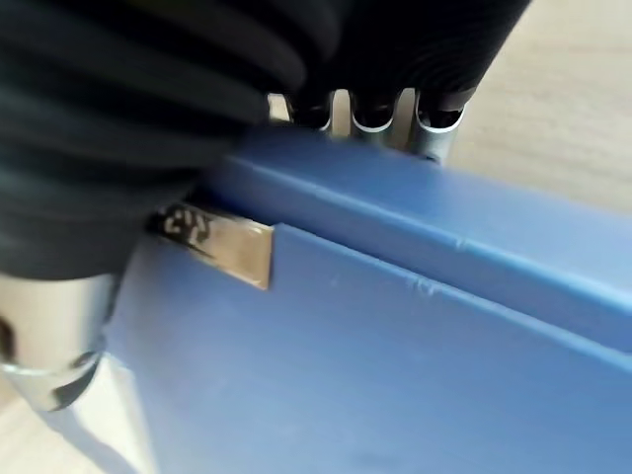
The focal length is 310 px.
1. What's the spatial distance between the spot at (163, 419) and the spot at (488, 404)? Use cm. Roughly is fine.
13 cm
2. Give the range difference of the spot at (82, 432) relative to the spot at (296, 281). Use cm. Roughly is fine.
14 cm
3. The spot at (572, 132) from the spot at (592, 404), distance? Use cm. Roughly is fine.
13 cm
4. The spot at (592, 404) — depth? Use cm. Roughly is fine.
6 cm
5. Depth to the spot at (572, 132), please. Use cm. Roughly is fine.
14 cm
